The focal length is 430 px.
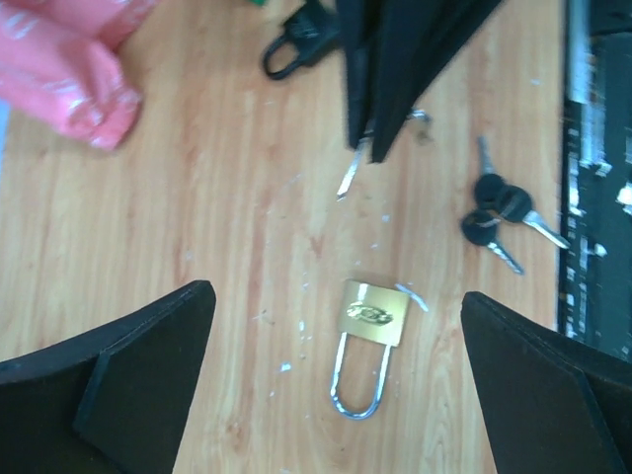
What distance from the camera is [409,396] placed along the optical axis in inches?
13.69

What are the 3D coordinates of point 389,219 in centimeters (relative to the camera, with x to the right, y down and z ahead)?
(6.5, -1.5, 37.4)

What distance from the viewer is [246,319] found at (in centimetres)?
42.2

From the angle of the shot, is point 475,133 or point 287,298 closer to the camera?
point 475,133

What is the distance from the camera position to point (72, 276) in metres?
0.532

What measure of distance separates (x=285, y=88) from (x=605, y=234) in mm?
317

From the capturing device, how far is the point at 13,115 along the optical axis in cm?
62.2

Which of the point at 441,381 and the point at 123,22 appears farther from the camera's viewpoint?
the point at 123,22

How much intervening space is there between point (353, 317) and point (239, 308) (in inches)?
4.93

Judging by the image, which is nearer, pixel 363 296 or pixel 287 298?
pixel 363 296

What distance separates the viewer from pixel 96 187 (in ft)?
1.753

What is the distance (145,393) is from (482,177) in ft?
1.017

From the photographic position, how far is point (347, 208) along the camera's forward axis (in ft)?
1.288

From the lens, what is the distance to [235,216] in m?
0.443

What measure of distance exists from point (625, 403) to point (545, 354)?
25 millimetres

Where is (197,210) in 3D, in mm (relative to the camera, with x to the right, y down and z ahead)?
(-127, -28, 465)

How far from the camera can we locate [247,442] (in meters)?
0.405

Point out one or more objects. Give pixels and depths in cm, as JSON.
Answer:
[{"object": "brass padlock", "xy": [374, 314], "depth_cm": 35.4}, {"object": "black padlock", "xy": [292, 51], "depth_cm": 44.0}]
